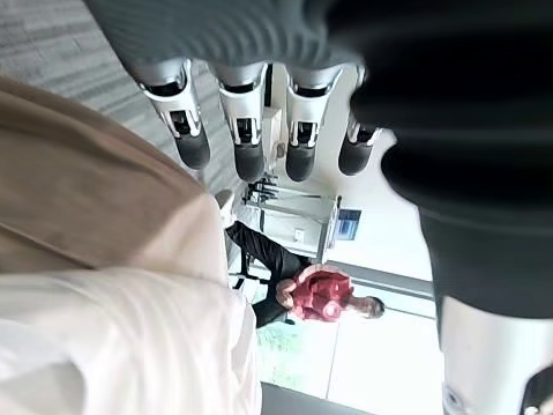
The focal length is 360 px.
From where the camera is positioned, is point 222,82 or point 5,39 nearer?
point 222,82

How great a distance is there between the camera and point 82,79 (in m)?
0.913

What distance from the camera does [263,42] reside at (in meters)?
0.080

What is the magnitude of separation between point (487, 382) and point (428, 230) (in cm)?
3.5

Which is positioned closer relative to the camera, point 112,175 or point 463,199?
point 463,199

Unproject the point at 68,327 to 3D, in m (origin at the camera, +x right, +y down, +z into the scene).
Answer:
(-0.100, 0.058, 0.177)

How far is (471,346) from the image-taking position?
0.072 m

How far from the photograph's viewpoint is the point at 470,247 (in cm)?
6.5

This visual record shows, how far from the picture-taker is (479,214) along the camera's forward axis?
59mm

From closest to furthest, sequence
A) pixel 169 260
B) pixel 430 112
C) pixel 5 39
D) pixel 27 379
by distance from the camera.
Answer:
pixel 430 112 < pixel 27 379 < pixel 169 260 < pixel 5 39

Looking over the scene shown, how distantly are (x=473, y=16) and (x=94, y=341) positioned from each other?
0.203 metres

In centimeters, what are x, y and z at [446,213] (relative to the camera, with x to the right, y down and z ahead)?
(3.1, 0.1, 6.4)

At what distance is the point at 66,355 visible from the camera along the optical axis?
0.181 m

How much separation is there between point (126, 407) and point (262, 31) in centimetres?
22.6

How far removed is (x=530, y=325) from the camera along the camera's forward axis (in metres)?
0.063

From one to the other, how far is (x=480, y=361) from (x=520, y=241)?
30mm

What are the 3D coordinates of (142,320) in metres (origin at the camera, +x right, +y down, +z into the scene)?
(-0.078, 0.066, 0.213)

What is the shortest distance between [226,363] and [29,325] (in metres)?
0.179

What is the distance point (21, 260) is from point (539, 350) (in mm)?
292

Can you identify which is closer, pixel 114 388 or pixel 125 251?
pixel 114 388

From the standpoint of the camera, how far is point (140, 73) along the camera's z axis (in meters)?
0.111

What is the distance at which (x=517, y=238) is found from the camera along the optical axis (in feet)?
0.192

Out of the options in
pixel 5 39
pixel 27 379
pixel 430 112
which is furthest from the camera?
pixel 5 39
